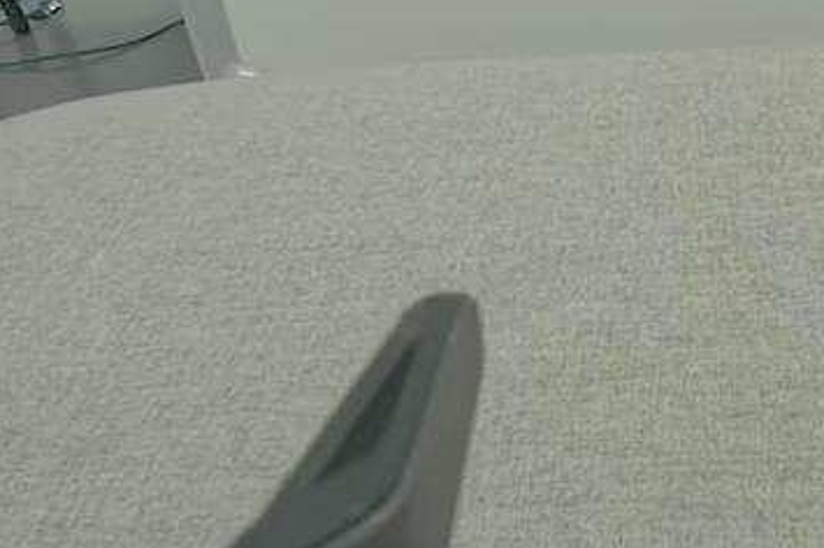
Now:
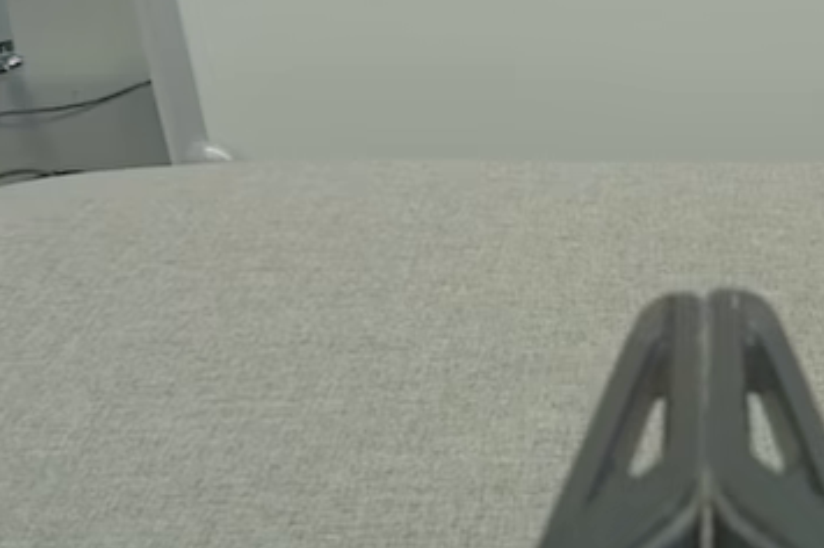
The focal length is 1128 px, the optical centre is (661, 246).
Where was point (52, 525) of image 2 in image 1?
[79, 442]
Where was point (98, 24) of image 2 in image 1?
out of view
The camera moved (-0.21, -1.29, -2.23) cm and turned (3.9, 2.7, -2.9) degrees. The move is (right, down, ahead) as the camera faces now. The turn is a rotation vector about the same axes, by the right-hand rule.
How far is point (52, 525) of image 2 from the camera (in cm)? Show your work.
In image 1: (79, 442)
Lens distortion: too large to triangulate
Estimated depth ≈ 29.1 cm
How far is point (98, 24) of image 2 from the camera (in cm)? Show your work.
In image 1: out of view, so can't triangulate
Estimated depth ≈ 172.4 cm
